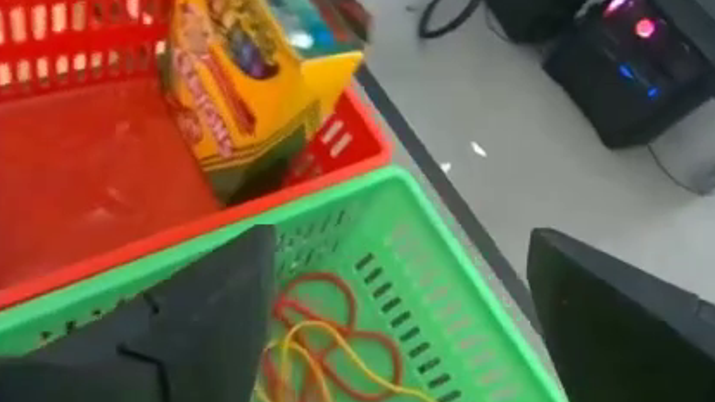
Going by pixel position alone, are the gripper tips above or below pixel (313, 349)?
above
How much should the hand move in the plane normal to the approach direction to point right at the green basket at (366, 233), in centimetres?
0.8 left; 5.8 down
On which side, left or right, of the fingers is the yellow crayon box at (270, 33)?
left
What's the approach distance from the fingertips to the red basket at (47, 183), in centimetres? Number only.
10.2
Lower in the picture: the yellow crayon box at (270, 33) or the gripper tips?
the gripper tips
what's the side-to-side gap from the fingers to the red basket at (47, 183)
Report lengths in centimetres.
13.2 left
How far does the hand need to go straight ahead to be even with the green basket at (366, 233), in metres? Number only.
0.110
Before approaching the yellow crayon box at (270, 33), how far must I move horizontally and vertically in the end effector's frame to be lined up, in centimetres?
3.9 left; 2.8 up
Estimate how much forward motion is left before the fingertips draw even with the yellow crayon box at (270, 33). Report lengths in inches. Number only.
3.3
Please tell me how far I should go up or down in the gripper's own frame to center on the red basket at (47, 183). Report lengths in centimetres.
3.2 down
